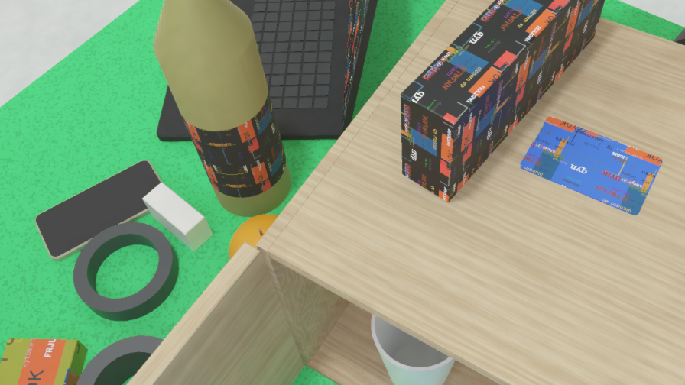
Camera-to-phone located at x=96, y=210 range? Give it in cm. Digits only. 79.5
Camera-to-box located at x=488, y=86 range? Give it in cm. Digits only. 43.2
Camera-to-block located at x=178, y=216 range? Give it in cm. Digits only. 74.4
